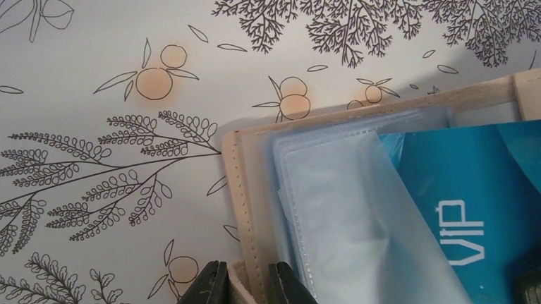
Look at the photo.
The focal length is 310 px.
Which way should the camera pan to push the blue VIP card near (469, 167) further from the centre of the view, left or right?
left
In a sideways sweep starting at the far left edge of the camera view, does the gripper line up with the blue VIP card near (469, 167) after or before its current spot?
after
